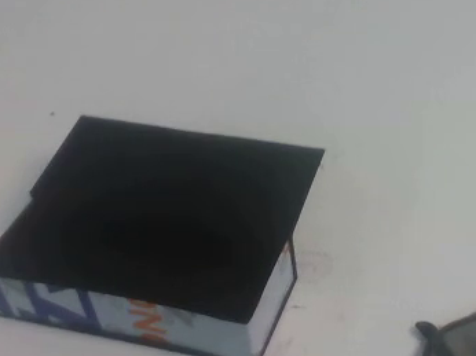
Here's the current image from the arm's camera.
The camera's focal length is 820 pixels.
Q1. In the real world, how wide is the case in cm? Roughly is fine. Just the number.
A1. 16

